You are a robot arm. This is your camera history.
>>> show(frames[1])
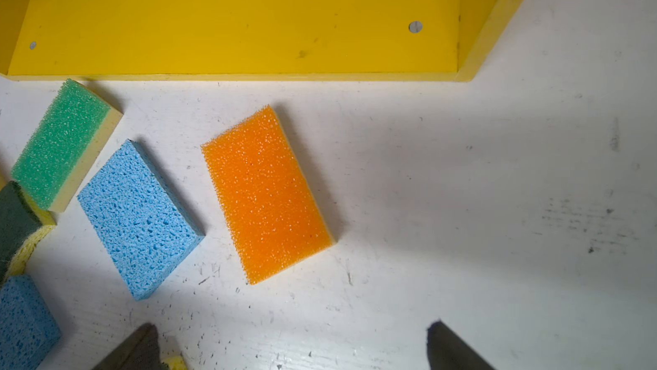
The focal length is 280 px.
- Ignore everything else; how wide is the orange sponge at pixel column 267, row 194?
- 0.069 m
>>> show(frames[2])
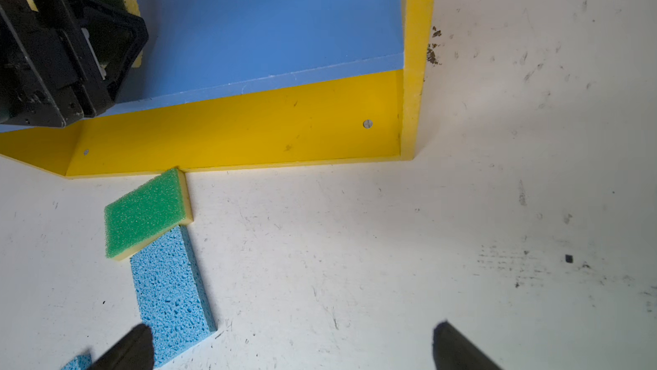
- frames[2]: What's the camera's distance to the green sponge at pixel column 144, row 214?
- 0.346 m
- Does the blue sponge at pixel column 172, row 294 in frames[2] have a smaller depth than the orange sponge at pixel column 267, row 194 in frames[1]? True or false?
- false
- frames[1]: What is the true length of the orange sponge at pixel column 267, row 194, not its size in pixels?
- 0.114 m
